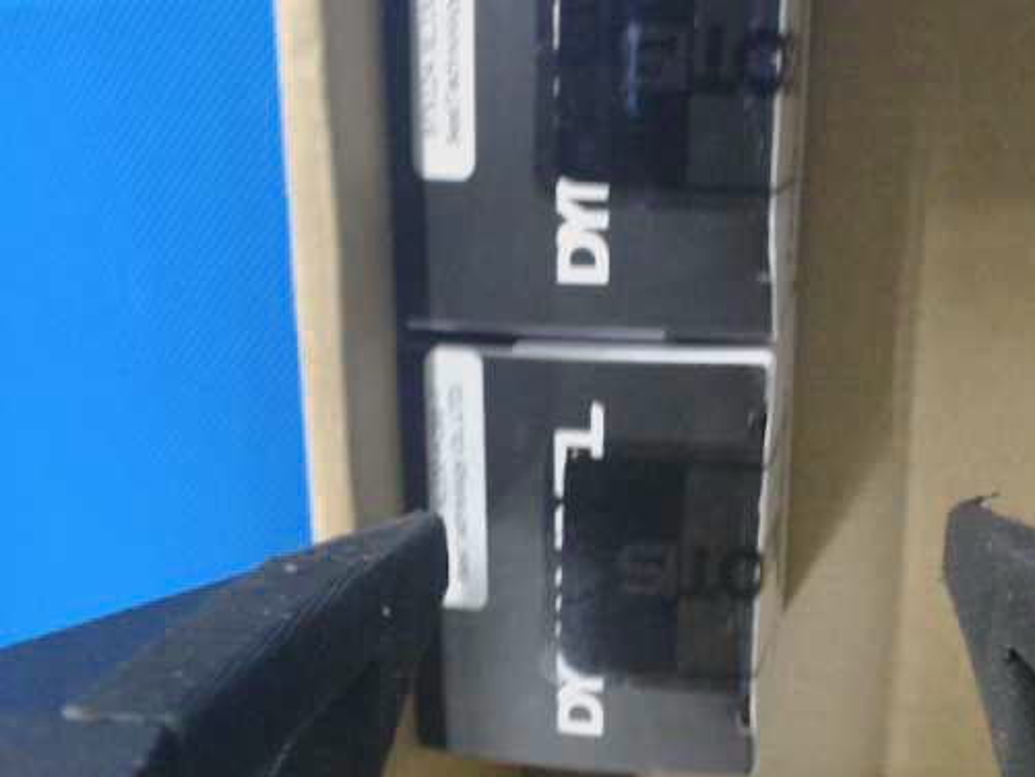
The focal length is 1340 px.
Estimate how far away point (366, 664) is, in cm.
13.2
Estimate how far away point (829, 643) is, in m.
0.23
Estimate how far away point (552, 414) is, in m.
0.17
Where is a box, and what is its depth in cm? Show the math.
Pixel: (604, 480)
Edge pixels: (585, 768), (595, 346)
Size in pixels = √((595 - 585)² + (768 - 346)²) = 422 px
True size ≈ 5.9 cm
Distance = focal length · true size / size in pixels = 1340 · 5.9 / 422 = 18.7 cm
